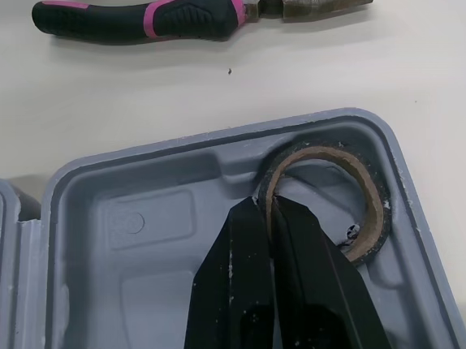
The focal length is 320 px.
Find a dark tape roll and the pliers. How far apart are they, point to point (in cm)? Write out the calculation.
Dark tape roll: pixel (374, 231), depth ≈ 9.4 cm
Pliers: pixel (209, 11), depth ≈ 13.1 cm
Difference across the image ≈ 10.0 cm
Depth difference = 13.1 − 9.4 = 3.7 cm
Total distance = √(difference across the image² + depth difference²) = √(10.0² + 3.7²) = 10.7 cm
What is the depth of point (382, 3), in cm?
13.5
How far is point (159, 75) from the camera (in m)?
0.14
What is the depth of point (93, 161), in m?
0.11
